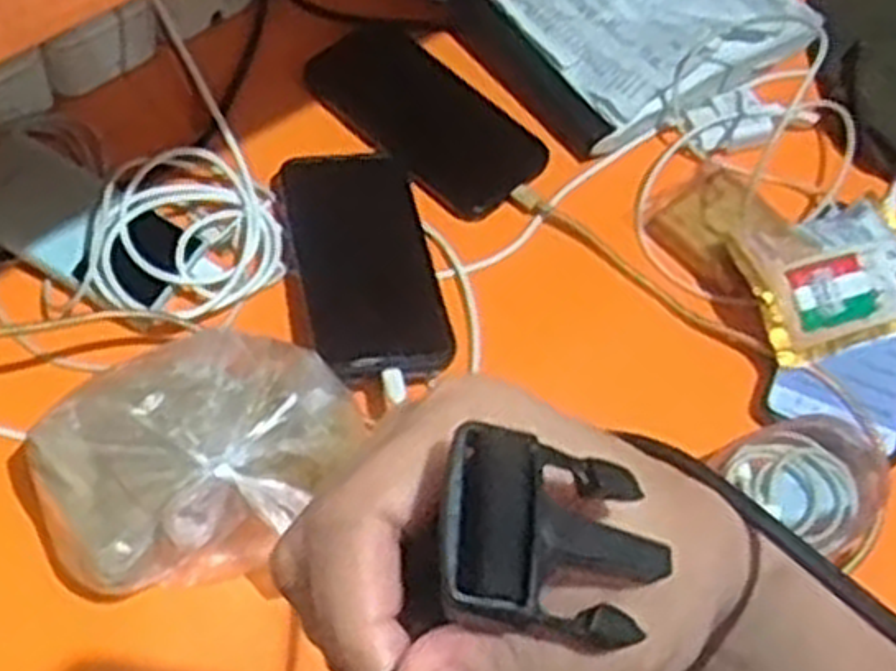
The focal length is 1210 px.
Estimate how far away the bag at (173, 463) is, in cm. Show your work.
Opposite edges: (39, 526), (353, 397)
Actual span ≈ 16.6 cm
Span in pixels = √((353 - 39)² + (526 - 397)²) = 339 px
Depth = focal length × actual span / span in pixels = 1210 × 16.6 / 339 = 59.3 cm
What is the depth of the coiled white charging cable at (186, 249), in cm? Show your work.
Opposite edges: (87, 241), (285, 241)
Actual span ≈ 11.3 cm
Span in pixels = 285 - 87 = 198 px
Depth = focal length × actual span / span in pixels = 1210 × 11.3 / 198 = 69.1 cm
